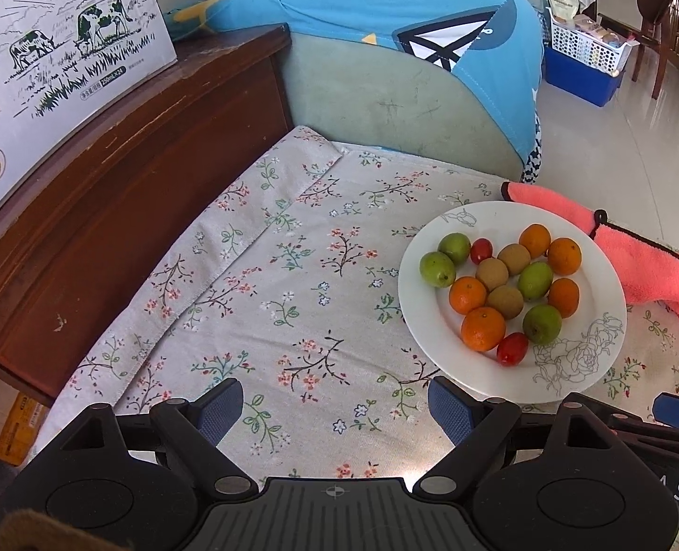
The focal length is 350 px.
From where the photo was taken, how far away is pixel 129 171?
257mm

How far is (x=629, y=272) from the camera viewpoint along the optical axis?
0.245m

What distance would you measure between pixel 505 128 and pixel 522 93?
1.91 inches

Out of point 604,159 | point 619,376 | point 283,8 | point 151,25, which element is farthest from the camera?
point 604,159

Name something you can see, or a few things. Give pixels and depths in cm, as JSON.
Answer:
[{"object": "floral cloth", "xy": [289, 275], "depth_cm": 32.5}]

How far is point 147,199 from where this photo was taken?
11.32 inches

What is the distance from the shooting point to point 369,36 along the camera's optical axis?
32.8 cm

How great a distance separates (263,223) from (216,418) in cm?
29.0

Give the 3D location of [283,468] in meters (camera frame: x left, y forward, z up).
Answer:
(0.039, 0.215, -0.133)

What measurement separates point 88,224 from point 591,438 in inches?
13.08

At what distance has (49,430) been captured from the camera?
0.210 metres

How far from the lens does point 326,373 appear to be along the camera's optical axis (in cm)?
25.6

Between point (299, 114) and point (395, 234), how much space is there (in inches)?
9.81

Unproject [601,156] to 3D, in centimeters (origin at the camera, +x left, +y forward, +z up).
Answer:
(-93.0, 94.7, 44.4)

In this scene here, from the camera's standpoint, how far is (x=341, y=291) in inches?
11.93

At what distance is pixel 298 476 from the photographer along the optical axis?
0.688 ft

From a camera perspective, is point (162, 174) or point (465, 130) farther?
point (465, 130)

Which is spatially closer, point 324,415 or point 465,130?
point 324,415
